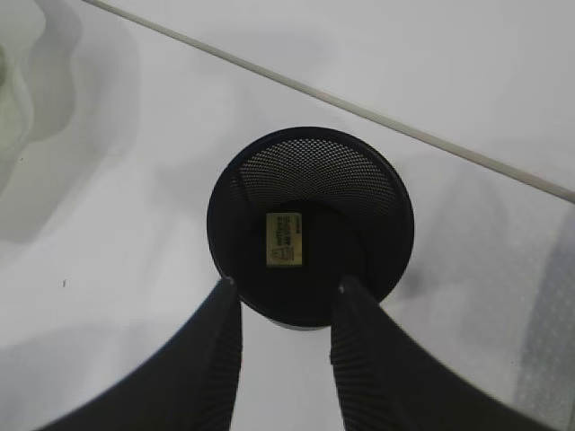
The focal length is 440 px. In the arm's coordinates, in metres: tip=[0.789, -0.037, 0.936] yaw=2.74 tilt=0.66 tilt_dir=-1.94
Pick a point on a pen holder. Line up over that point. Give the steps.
Pen holder: at (337, 256)
Going straight down, the gripper lands at: (286, 296)
Offset right in the image ≈ 0.031 m
Offset up in the image ≈ 0.024 m
Image right, in the arm's axes = (cos(yaw), sin(yaw)) = (cos(2.74), sin(2.74)) = (-0.920, 0.391)
Image up, in the arm's axes = (-sin(yaw), cos(yaw)) = (-0.391, -0.920)
Move = offset right × image right + offset up × image up = 0.031 × (-0.920, 0.391) + 0.024 × (-0.391, -0.920) = (-0.038, -0.010) m
Goal = tip + move = (0.789, -0.037) + (-0.038, -0.010) = (0.751, -0.047) m
Distance to move = √((-0.038)² + (-0.010)²) = 0.039 m
Lined up already (within 0.02 m)? 0.039 ≥ 0.02, so no
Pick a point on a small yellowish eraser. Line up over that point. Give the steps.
Small yellowish eraser: at (285, 239)
Going straight down, the gripper lands at: (286, 296)
Offset right in the image ≈ -0.001 m
Offset up in the image ≈ 0.033 m
Image right, in the arm's axes = (cos(yaw), sin(yaw)) = (cos(2.74), sin(2.74)) = (-0.920, 0.391)
Image up, in the arm's axes = (-sin(yaw), cos(yaw)) = (-0.391, -0.920)
Move = offset right × image right + offset up × image up = -0.001 × (-0.920, 0.391) + 0.033 × (-0.391, -0.920) = (-0.012, -0.031) m
Goal = tip + move = (0.789, -0.037) + (-0.012, -0.031) = (0.777, -0.068) m
Distance to move = √((-0.012)² + (-0.031)²) = 0.033 m
Lined up already (within 0.02 m)? 0.033 ≥ 0.02, so no
